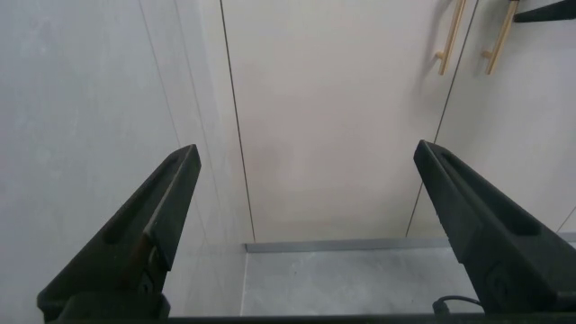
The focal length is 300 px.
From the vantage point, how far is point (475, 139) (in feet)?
1.98

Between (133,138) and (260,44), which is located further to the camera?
(260,44)

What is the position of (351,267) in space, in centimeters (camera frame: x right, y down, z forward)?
(17.9, 28.8, 82.3)

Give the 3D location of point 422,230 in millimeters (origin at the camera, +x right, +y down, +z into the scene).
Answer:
(362, 176, 784)

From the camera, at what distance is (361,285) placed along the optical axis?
0.78 m

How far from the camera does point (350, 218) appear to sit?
73.5 cm

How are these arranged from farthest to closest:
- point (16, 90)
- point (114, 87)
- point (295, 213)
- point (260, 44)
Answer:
point (295, 213)
point (260, 44)
point (114, 87)
point (16, 90)

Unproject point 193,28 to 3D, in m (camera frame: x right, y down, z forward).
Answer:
(-0.133, -0.193, 0.413)

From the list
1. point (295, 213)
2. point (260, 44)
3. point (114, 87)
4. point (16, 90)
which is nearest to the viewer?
point (16, 90)

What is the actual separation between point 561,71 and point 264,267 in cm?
77.6

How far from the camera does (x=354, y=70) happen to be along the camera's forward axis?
50.8cm

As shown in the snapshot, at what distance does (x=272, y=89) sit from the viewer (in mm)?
526

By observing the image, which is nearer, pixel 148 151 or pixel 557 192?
pixel 148 151

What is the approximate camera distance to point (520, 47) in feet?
1.61

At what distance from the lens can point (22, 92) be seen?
0.469 feet

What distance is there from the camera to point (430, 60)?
1.637 feet

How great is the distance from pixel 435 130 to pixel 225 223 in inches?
17.91

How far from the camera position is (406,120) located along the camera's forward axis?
1.861 ft

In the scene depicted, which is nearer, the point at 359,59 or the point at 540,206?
the point at 359,59

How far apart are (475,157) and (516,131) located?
0.09m

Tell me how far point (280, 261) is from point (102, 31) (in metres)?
0.73

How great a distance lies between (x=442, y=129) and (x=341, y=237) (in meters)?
0.37

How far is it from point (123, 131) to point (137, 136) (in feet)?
0.07
